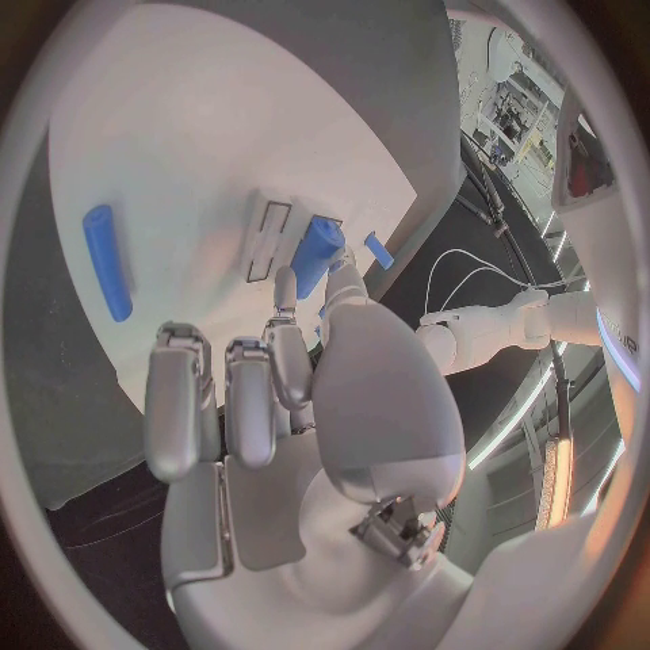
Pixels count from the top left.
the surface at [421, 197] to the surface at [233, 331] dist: 0.360 metres
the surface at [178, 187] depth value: 0.064 metres
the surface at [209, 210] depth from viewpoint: 0.085 metres
